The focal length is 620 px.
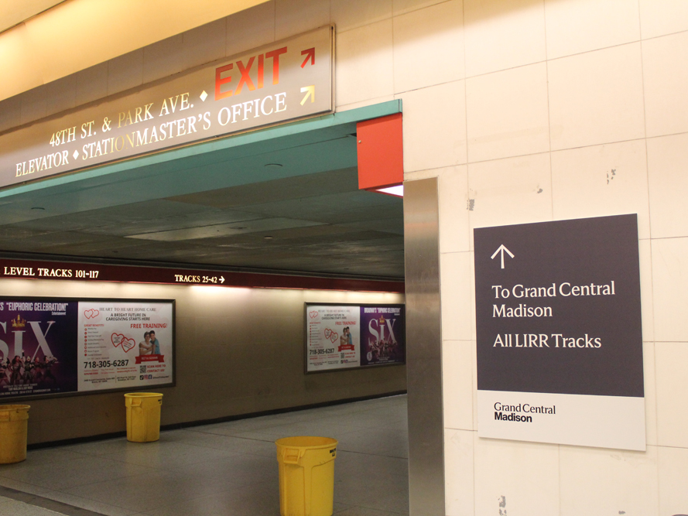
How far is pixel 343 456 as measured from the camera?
923cm

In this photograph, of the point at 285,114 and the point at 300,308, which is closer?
the point at 285,114

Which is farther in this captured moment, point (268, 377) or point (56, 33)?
point (268, 377)

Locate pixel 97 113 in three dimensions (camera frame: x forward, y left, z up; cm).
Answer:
(432, 171, 101)

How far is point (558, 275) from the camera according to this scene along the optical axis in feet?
8.64

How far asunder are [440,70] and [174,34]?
1.70 meters

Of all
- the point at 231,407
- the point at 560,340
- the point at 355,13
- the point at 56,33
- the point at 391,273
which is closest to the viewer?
the point at 560,340

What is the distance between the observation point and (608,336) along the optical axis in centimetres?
251

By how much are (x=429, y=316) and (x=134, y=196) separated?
11.6 ft

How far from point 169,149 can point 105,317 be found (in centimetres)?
825

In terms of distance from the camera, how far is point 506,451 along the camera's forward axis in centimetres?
270

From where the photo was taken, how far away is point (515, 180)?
2734 mm

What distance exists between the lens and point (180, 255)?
1116 centimetres

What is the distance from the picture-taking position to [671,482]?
2366mm

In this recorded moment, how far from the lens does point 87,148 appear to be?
436 centimetres

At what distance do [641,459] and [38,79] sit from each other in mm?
4450

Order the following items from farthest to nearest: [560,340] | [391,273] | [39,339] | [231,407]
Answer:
[391,273] → [231,407] → [39,339] → [560,340]

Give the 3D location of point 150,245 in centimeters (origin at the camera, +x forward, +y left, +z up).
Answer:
(976, 304, 19)

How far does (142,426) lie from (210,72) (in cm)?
851

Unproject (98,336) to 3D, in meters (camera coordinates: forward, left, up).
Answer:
(11.17, 4.41, -1.42)

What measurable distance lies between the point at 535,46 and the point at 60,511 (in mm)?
6321

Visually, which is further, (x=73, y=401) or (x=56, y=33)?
(x=73, y=401)

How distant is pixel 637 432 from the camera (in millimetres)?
2430
